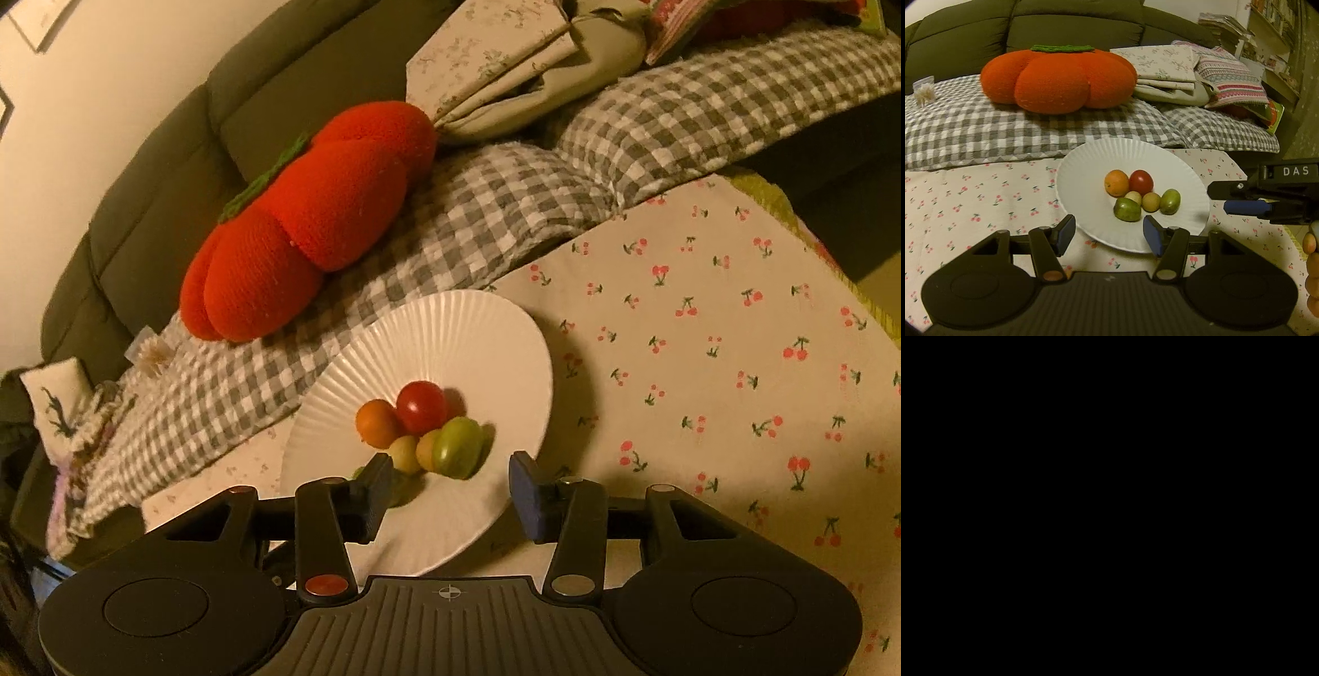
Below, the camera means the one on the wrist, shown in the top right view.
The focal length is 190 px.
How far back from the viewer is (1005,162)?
11.40 inches

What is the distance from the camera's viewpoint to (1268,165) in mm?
99

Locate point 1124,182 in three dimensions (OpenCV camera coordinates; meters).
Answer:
(0.020, 0.012, 0.261)

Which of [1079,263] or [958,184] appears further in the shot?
[958,184]

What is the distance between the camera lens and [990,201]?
0.23 meters

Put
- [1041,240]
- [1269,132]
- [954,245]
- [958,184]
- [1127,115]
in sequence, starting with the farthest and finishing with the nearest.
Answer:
[1269,132] → [1127,115] → [958,184] → [954,245] → [1041,240]

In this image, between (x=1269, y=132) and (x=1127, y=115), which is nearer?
(x=1127, y=115)

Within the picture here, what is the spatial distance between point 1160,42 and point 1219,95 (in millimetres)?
447

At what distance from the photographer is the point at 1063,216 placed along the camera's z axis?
237mm

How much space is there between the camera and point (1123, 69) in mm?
339

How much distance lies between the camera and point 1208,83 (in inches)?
18.91

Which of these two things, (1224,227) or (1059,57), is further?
(1059,57)

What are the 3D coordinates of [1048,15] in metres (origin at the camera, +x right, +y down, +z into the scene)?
(-0.254, -0.661, 0.571)

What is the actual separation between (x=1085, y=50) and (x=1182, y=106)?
0.34 m

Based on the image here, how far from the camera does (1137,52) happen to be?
1.904 feet

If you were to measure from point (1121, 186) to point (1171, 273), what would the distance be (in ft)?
0.65

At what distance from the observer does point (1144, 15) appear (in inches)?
26.19

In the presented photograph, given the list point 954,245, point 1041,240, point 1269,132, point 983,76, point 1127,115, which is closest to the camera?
point 1041,240

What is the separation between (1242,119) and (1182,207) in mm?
604

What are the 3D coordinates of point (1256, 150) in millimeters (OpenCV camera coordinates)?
(501, -79, 514)

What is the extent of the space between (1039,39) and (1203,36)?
86.0 centimetres

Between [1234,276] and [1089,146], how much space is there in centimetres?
27.7

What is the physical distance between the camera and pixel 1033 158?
0.30 meters
